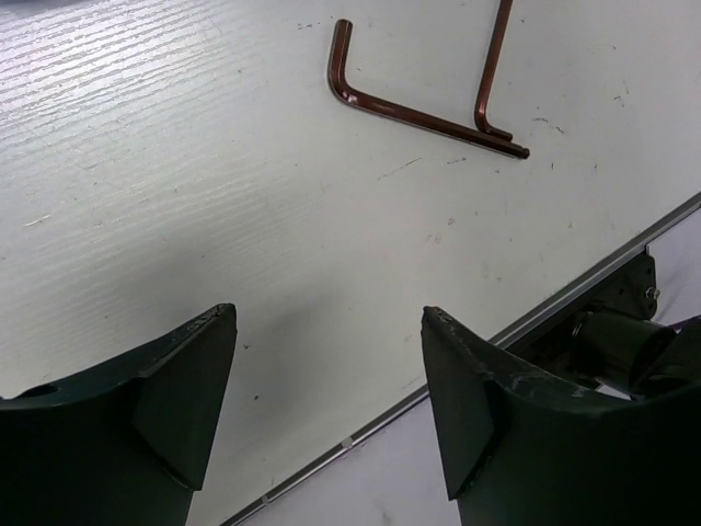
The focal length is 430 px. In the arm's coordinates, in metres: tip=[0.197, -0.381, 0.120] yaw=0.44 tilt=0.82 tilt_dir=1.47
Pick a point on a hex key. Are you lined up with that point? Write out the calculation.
Hex key: at (348, 95)
Going straight down, the gripper lands at: (245, 264)
Error right in the image ≈ 0.059 m
Error up in the image ≈ 0.090 m
Image right, in the arm's axes = (cos(yaw), sin(yaw)) = (cos(0.44), sin(0.44)) = (0.905, 0.426)
Image up, in the arm's axes = (-sin(yaw), cos(yaw)) = (-0.426, 0.905)
Move = error right × image right + error up × image up = 0.059 × (0.905, 0.426) + 0.090 × (-0.426, 0.905) = (0.015, 0.107) m
Target = tip + move = (0.197, -0.381) + (0.015, 0.107) = (0.212, -0.274) m
Distance to move = √(0.015² + 0.107²) = 0.108 m
Lined up (within 0.02 m)? 0.108 ≥ 0.02, so no
